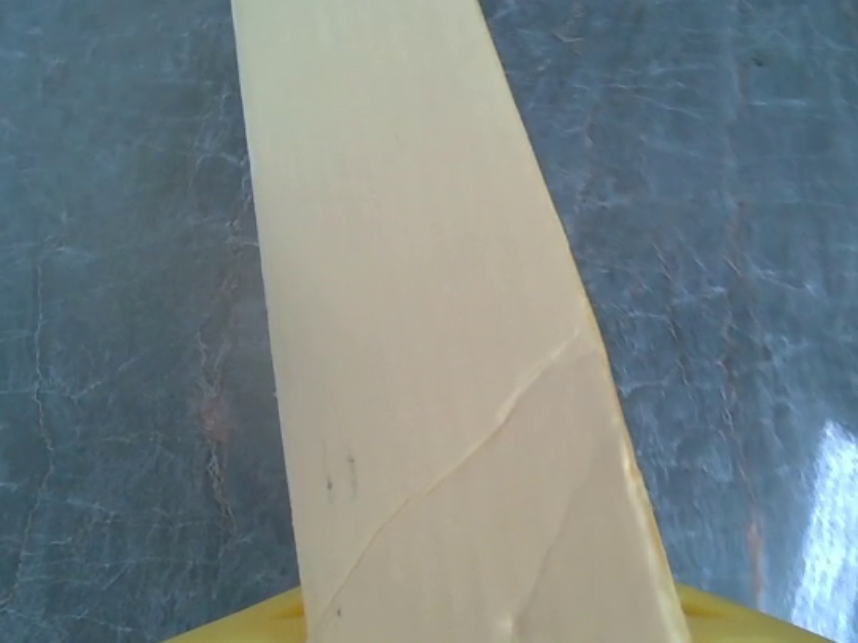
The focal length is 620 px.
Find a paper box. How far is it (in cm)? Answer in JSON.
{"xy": [432, 396], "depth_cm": 6.6}
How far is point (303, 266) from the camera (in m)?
0.075
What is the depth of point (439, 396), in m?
0.066
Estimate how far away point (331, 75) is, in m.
0.083
